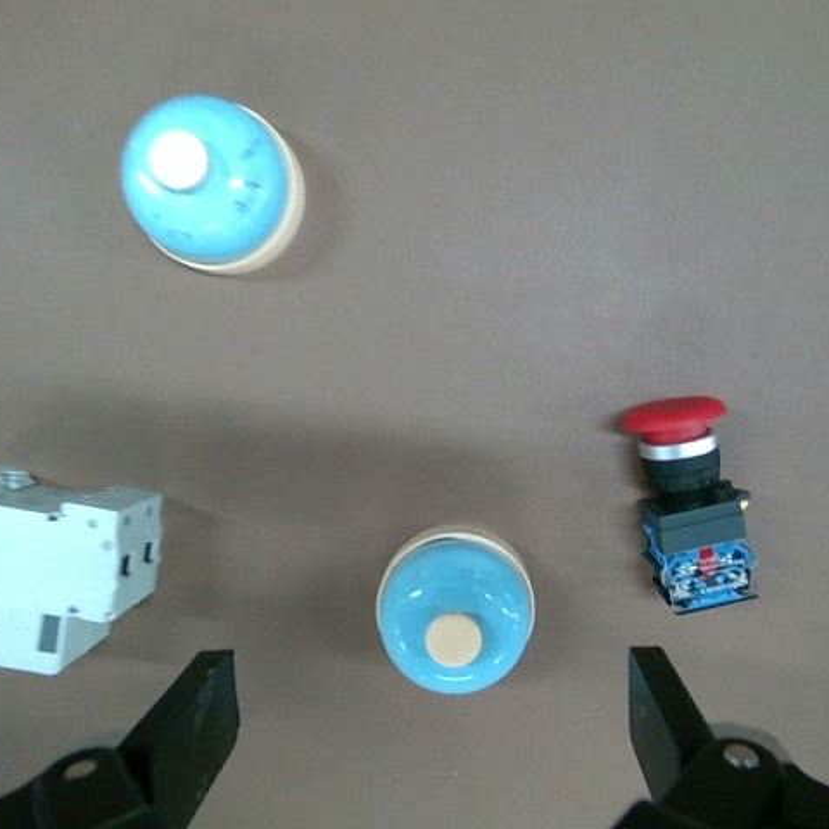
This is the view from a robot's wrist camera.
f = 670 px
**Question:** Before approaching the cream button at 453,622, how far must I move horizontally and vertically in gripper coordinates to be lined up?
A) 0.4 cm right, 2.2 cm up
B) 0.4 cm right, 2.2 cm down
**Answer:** B

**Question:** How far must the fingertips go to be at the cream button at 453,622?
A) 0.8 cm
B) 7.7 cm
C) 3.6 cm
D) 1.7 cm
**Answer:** B

